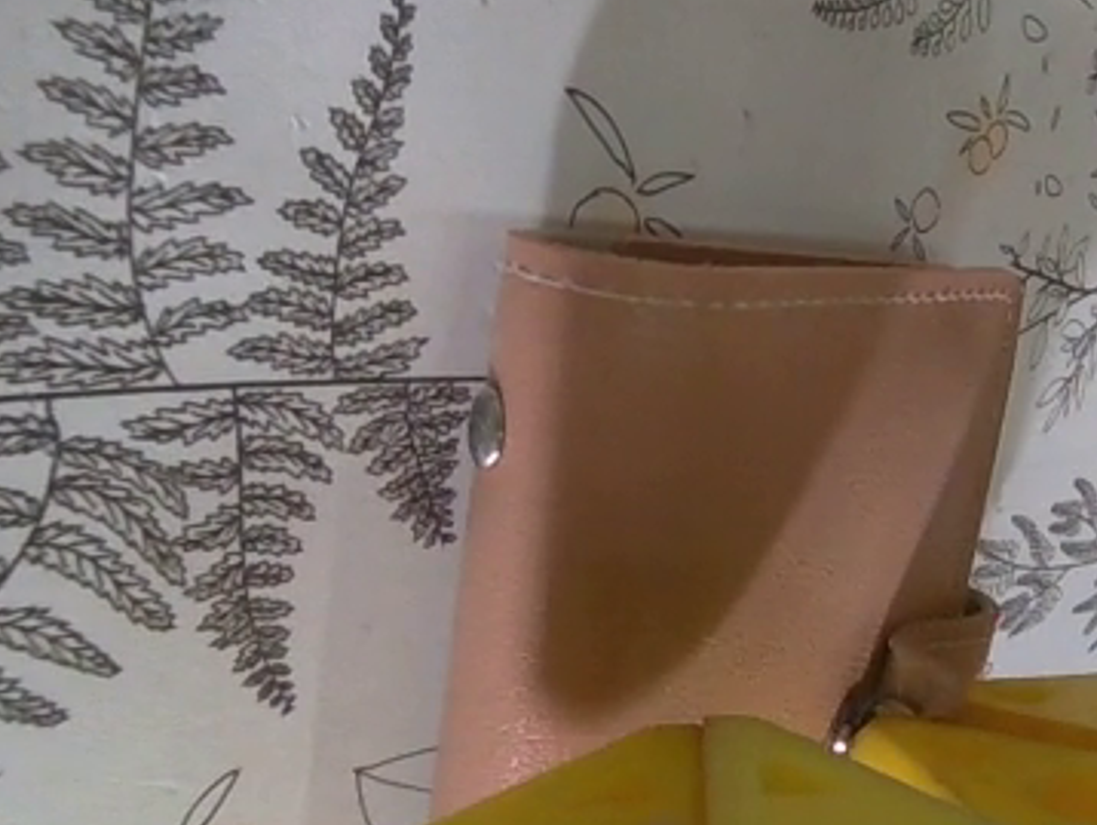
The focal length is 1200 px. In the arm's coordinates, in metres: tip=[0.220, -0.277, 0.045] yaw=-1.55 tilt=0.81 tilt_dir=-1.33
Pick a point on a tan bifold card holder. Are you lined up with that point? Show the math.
Tan bifold card holder: pixel (740, 443)
Spot straight below the gripper: (589, 711)
Offset right in the picture ≈ 0.017 m
Offset up in the picture ≈ 0.021 m
Picture right, in the arm's axes = (cos(yaw), sin(yaw)) = (cos(-1.55), sin(-1.55)) = (0.021, -1.000)
Picture up, in the arm's axes = (-sin(yaw), cos(yaw)) = (1.000, 0.021)
Move = offset right × picture right + offset up × picture up = 0.017 × (0.021, -1.000) + 0.021 × (1.000, 0.021) = (0.021, -0.017) m
Goal = tip + move = (0.220, -0.277) + (0.021, -0.017) = (0.241, -0.294) m
Distance to move = √(0.021² + (-0.017)²) = 0.027 m
Lined up (within 0.02 m)? 0.027 ≥ 0.02, so no
